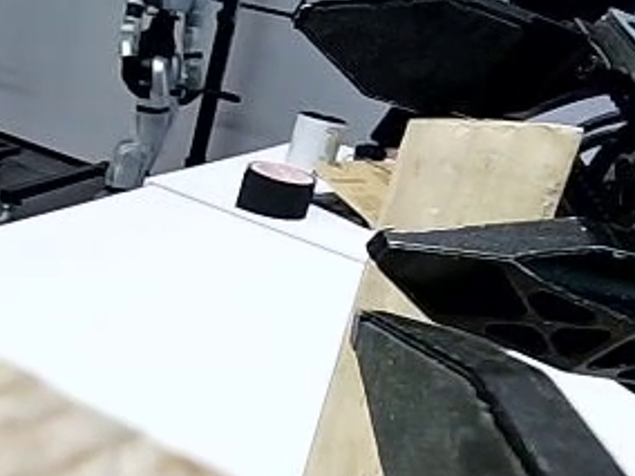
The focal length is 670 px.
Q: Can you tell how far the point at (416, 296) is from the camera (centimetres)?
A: 12.9 cm
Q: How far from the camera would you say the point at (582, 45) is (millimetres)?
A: 178 mm
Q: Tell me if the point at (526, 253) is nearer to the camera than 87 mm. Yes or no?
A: No
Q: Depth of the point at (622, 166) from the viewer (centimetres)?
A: 16.8 cm
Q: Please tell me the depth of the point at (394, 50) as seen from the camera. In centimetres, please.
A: 17.3 cm
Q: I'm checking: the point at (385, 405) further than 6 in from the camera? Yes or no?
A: No
